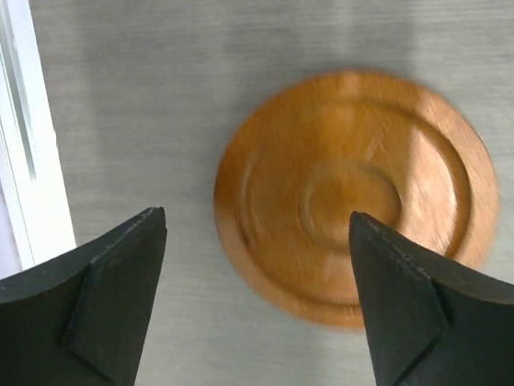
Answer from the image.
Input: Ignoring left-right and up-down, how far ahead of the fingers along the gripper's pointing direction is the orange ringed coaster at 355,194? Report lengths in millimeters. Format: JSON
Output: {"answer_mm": 11}
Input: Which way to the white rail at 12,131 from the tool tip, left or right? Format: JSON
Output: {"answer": "left"}
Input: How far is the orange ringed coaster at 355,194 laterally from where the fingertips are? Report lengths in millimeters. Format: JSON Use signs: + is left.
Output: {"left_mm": -39}
